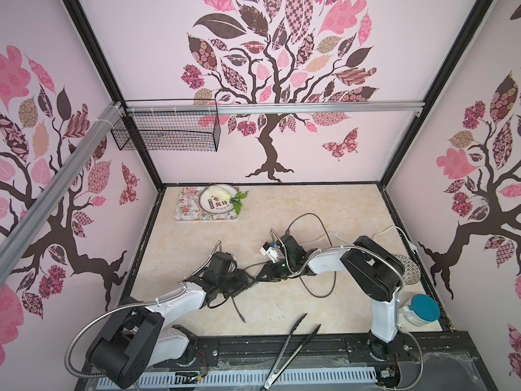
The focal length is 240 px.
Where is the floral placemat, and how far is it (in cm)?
(188, 208), 113.3 cm
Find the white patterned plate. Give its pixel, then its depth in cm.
(216, 199), 116.2 cm
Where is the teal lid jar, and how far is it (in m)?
(422, 310), 0.770 m
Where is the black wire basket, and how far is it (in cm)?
(166, 122), 94.9 cm
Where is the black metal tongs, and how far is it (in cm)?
(285, 363), 71.8 cm
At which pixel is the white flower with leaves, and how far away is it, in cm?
(221, 192), 112.6 cm
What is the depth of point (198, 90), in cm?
90.4
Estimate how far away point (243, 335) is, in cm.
80.0
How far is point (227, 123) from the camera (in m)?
1.017
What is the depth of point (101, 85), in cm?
83.2
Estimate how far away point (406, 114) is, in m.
1.016
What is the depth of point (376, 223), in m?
1.081
